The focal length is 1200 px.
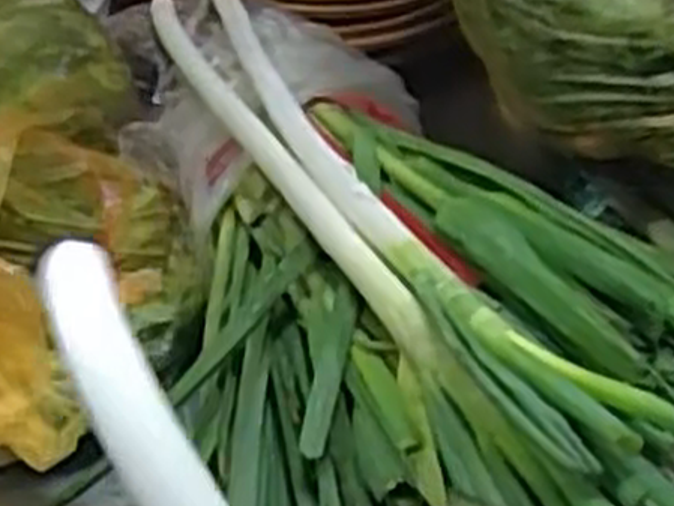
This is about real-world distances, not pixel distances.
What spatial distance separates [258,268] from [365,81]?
200 millimetres

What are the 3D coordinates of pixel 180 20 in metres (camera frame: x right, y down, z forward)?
(-0.116, -0.173, 0.889)

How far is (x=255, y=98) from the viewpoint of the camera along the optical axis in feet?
2.733

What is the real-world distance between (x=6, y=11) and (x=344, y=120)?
0.781 ft

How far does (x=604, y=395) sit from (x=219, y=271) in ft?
0.970

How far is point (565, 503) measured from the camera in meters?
0.554

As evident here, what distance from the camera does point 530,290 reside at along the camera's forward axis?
2.105 ft

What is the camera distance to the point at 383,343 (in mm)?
669

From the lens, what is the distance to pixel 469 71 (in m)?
1.074

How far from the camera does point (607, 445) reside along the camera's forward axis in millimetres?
554

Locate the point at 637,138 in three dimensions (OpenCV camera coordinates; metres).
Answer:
(0.211, -0.080, 0.834)

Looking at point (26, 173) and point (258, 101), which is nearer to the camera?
point (26, 173)

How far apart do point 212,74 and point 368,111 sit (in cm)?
11.7

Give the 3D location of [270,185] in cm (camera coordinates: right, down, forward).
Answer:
(-4.2, -4.4, 77.8)

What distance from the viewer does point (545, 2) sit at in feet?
2.720

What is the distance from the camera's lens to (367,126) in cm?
83.3

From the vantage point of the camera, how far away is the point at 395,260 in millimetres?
691

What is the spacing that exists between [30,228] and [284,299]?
6.47 inches

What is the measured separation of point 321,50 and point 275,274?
8.66 inches
